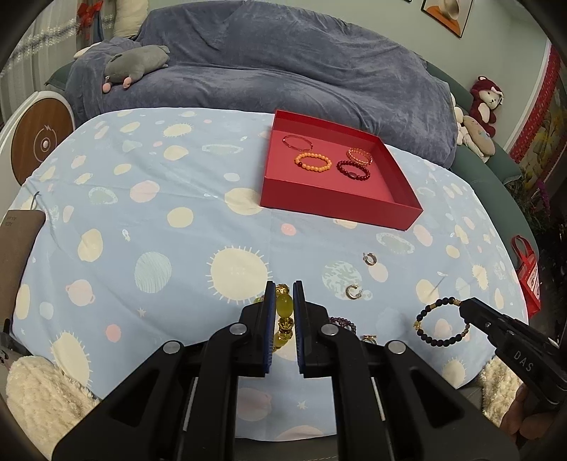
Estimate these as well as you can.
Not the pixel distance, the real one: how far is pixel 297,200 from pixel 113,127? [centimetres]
47.6cm.
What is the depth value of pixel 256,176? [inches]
12.8in.
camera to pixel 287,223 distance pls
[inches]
10.9in.
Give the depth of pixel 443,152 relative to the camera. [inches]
38.0in.
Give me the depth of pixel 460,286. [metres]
0.269m.
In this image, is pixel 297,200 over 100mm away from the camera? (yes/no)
Yes.
